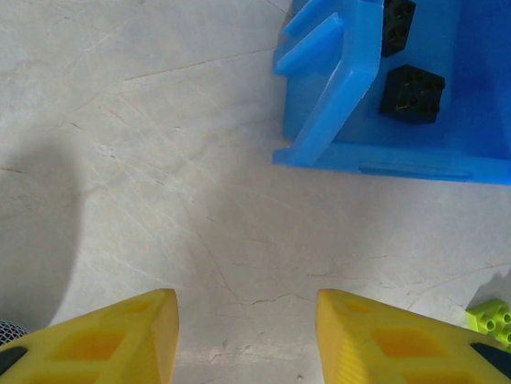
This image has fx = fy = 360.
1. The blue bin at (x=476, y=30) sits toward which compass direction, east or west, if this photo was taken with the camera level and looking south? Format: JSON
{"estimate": "west"}
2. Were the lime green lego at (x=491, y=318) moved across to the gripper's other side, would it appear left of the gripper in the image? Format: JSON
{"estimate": "yes"}
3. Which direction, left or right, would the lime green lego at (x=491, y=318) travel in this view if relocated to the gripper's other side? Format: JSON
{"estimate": "left"}
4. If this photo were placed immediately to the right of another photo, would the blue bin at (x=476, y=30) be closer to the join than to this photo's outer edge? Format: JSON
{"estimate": "no"}
